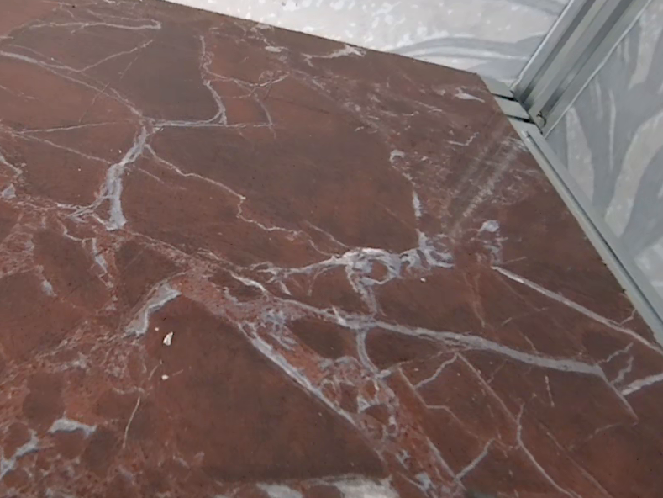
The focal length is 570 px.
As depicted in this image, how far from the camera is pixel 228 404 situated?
21.0cm

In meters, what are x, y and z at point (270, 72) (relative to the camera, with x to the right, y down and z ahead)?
(-0.042, -0.111, 0.381)

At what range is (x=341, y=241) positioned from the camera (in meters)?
0.297

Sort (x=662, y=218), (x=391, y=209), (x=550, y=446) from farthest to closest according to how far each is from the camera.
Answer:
(x=662, y=218) → (x=391, y=209) → (x=550, y=446)

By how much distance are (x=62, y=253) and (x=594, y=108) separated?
45.3 cm

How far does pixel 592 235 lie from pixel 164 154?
0.875 feet

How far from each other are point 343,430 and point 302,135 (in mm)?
173

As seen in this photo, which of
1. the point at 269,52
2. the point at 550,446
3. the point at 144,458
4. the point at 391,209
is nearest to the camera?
the point at 144,458

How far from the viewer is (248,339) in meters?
0.233

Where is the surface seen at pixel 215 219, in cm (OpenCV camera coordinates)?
(-5.6, -1.3, 26.8)

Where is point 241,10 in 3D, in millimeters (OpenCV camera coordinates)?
(-74, -184, 456)

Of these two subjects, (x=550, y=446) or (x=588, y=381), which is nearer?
(x=550, y=446)

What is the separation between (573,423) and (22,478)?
0.728 feet

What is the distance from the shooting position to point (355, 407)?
9.25 inches

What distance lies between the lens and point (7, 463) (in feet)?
0.529

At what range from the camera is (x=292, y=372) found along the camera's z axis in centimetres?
23.2

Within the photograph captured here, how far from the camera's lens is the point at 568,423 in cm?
27.9

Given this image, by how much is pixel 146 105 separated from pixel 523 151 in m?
0.261

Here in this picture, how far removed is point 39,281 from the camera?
20.4 cm

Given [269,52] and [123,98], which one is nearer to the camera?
[123,98]

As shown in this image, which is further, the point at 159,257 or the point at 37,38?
the point at 37,38

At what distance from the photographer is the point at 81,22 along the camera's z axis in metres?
0.333

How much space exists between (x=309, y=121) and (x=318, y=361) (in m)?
0.165
